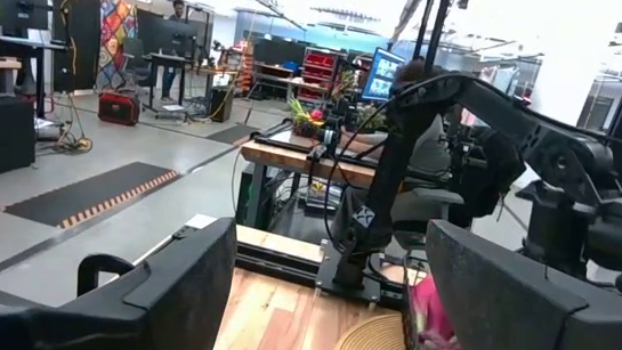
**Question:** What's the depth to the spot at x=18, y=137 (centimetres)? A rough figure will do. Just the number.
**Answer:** 294

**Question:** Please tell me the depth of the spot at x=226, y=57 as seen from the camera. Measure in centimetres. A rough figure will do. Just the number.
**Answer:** 550

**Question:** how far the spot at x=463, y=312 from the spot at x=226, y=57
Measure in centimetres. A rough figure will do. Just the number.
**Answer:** 585

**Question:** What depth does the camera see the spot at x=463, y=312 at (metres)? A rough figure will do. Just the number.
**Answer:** 0.09

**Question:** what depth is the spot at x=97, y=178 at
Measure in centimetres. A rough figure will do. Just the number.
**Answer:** 314

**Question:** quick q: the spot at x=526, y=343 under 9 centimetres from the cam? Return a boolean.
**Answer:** True

